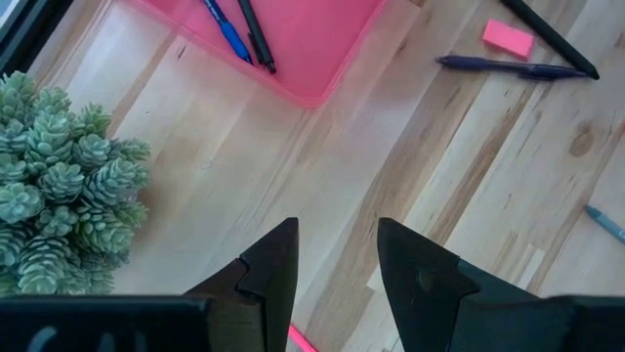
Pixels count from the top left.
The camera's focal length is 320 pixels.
As seen from the camera, a string stretched from the purple pen located at <508, 66> to the gripper would run in which direction, right or left?
Left
Going to the small plant located at <59, 166> and then back again, does the gripper move rightward first, in the camera's view?
No
If the two were slid sideways, each keeping its distance from the camera, until they overlapped in the picture, which of the small plant located at <59, 166> or the purple pen located at <508, 66> would be on top?
The small plant
Of the purple pen located at <508, 66> or the small plant located at <59, 166>, which one would someone be wrong to call the one on the right in this photo?
The small plant
